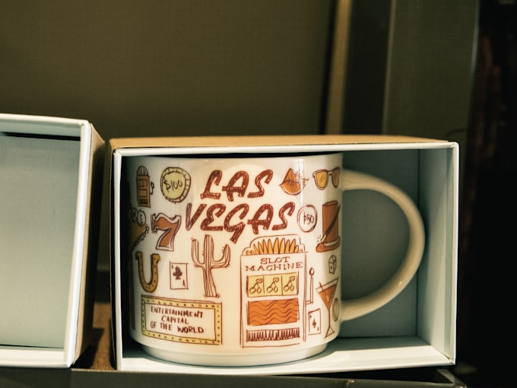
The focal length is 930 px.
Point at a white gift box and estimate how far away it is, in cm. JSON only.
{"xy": [362, 251], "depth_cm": 41.8}
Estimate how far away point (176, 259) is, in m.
0.362
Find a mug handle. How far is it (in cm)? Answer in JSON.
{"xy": [409, 256], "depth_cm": 39.3}
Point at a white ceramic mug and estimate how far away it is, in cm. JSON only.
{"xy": [246, 256], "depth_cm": 35.6}
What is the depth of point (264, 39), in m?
0.498
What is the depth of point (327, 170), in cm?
37.2
